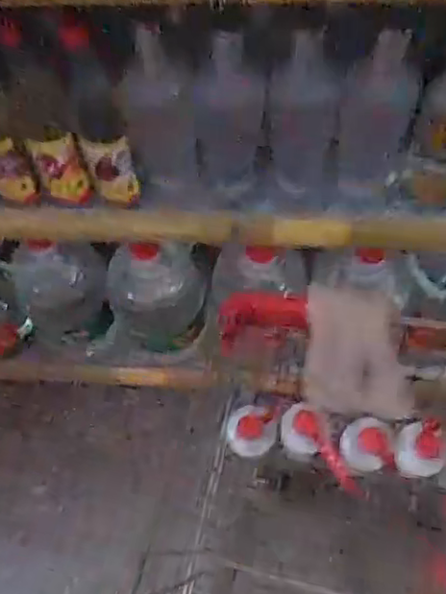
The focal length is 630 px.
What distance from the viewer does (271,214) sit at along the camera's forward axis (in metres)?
0.792

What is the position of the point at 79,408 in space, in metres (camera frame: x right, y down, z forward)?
(-0.279, 0.216, 1.228)

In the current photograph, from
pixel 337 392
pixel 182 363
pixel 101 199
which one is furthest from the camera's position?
pixel 182 363

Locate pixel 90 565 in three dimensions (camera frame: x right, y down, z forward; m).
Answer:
(-0.238, 0.484, 1.146)

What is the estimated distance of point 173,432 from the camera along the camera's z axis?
1.251 m

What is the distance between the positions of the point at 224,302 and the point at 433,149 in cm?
38.2

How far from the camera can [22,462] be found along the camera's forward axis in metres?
1.178

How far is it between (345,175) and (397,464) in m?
0.331

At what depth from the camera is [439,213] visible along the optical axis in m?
0.770

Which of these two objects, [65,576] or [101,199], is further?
[65,576]

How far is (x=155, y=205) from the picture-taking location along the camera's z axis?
77.2cm

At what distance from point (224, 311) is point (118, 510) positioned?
48.8 cm

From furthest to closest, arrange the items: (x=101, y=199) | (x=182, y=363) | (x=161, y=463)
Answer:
(x=161, y=463)
(x=182, y=363)
(x=101, y=199)

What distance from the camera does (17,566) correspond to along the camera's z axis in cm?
113.6

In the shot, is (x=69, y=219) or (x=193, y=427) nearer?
(x=69, y=219)

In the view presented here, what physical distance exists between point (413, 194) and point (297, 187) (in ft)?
0.455

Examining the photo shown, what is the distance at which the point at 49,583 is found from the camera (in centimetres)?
113.2

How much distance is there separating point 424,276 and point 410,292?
1.14 inches

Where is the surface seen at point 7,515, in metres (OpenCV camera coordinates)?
(-0.393, 0.398, 1.153)

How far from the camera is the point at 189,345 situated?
40.65 inches

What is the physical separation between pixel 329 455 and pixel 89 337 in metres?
0.501

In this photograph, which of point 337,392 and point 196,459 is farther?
point 196,459

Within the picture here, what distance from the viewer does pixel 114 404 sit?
124.3 cm
